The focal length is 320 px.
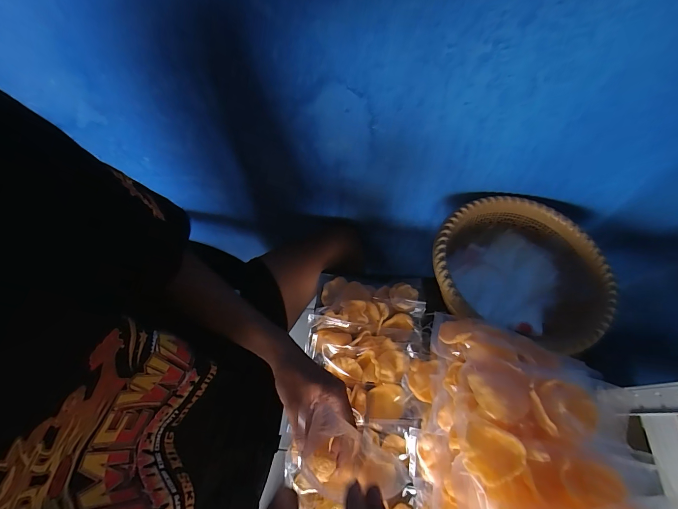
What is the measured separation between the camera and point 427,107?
1.382 ft

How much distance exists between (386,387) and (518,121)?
43.1 cm

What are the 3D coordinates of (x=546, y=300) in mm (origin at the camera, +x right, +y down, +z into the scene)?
(360, 80, 551)

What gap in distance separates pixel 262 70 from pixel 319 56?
72 mm

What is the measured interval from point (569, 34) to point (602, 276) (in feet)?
1.145

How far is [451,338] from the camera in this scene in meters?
0.416

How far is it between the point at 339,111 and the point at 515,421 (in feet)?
1.374

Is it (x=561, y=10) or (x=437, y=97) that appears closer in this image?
(x=561, y=10)

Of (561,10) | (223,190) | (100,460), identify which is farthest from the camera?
(223,190)

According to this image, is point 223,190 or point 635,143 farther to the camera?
point 223,190

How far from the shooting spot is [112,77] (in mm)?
424

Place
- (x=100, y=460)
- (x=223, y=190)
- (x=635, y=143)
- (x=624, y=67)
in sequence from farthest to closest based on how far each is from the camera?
(x=223, y=190), (x=635, y=143), (x=624, y=67), (x=100, y=460)

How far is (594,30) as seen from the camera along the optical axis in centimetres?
32.4

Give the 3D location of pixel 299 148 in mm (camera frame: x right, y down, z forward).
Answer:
(-63, -169, 507)

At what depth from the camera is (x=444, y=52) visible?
35.8cm

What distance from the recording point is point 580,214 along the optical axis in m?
0.579

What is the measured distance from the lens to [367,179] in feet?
1.860

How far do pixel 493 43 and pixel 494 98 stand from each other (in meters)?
0.073

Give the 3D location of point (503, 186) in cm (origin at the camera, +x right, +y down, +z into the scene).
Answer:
(28.6, -11.8, 55.3)

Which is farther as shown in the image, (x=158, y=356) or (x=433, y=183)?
(x=433, y=183)

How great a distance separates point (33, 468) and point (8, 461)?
0.065 feet

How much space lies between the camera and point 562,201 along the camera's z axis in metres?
0.559

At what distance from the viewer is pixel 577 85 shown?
0.372 m
